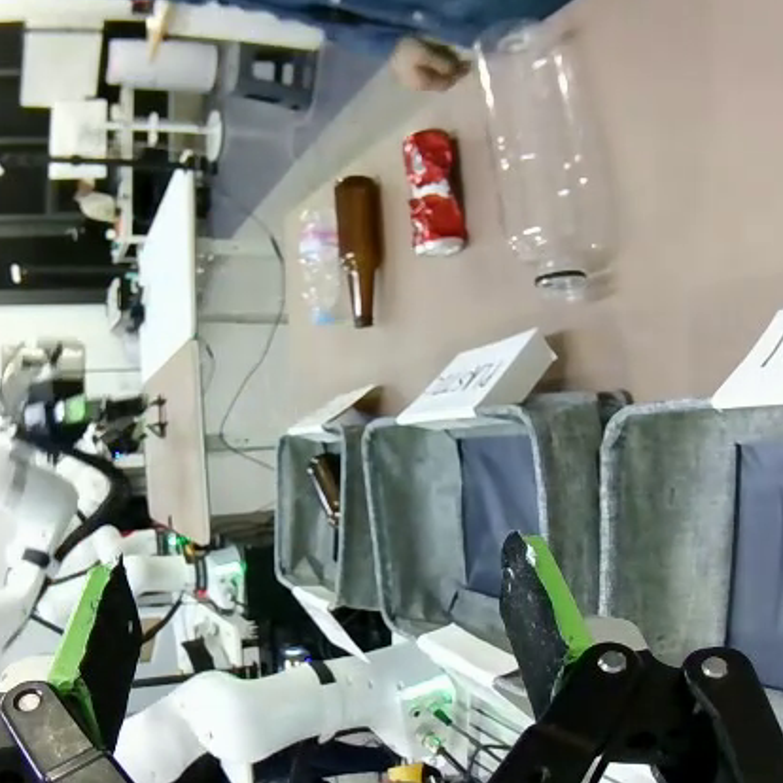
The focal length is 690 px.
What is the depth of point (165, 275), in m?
2.511
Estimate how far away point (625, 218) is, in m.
0.479
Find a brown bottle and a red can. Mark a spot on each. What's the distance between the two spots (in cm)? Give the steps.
Brown bottle: at (358, 203), depth: about 87.6 cm
Red can: at (430, 152), depth: about 69.2 cm
Gap across the image: about 6.2 cm
Depth gap = 87.6 - 69.2 = 18.4 cm
Distance = sqrt(gap across the image^2 + depth gap^2) = sqrt(6.2^2 + 18.4^2) = 19.4 cm
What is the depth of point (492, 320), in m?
0.652
